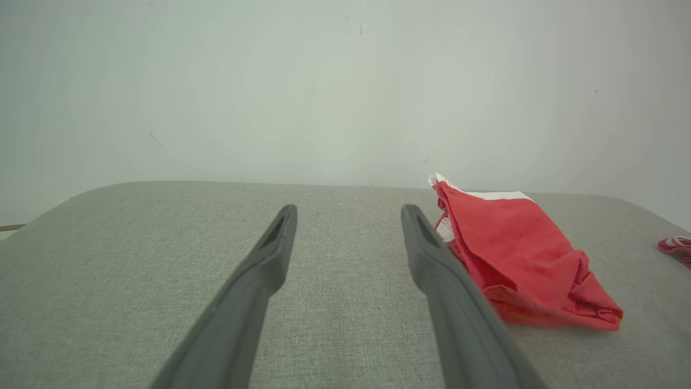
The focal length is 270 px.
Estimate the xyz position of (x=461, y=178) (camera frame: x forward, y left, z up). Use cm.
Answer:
(60.6, -27.3, 2.2)

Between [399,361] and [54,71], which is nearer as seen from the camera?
[399,361]

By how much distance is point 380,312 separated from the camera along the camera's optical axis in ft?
0.689

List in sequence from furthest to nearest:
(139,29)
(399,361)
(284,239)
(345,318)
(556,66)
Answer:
(556,66), (139,29), (345,318), (399,361), (284,239)

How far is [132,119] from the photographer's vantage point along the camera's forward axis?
0.487 m

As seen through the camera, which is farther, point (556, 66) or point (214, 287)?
point (556, 66)

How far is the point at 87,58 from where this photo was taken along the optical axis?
43.9 cm

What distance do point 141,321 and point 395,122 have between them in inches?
19.26

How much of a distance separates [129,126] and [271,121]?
26.9cm

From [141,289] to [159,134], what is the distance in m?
0.392

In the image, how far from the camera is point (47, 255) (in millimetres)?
246

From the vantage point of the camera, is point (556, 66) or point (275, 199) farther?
point (556, 66)

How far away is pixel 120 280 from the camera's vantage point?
8.71 inches

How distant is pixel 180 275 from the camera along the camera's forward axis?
229 millimetres

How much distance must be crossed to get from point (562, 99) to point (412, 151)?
0.346 m

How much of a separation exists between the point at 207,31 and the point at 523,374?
56.3cm

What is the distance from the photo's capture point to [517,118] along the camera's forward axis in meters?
0.559

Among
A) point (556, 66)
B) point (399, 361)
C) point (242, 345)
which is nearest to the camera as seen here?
point (242, 345)

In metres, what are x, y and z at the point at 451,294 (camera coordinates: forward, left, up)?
(0.067, -0.028, -0.027)

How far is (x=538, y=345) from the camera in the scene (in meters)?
0.195

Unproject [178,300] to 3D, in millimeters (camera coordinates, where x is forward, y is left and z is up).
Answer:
(207, 131, -90)

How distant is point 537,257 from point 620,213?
396 millimetres

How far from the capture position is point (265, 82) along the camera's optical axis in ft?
1.582
